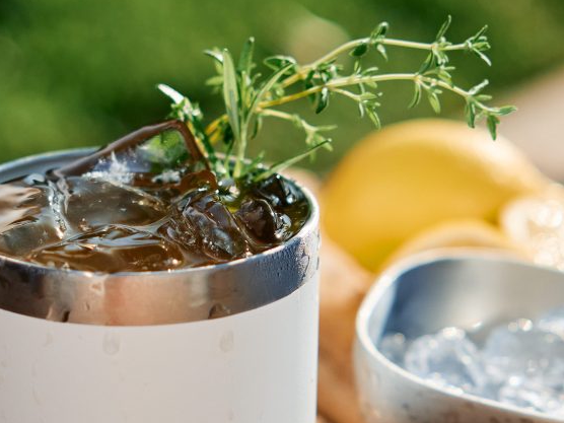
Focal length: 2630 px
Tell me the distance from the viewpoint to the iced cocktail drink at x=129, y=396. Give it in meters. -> Around 0.562 meters.
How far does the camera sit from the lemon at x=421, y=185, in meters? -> About 0.786 meters from the camera.
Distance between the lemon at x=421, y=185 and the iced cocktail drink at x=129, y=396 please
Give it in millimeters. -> Approximately 244 millimeters.
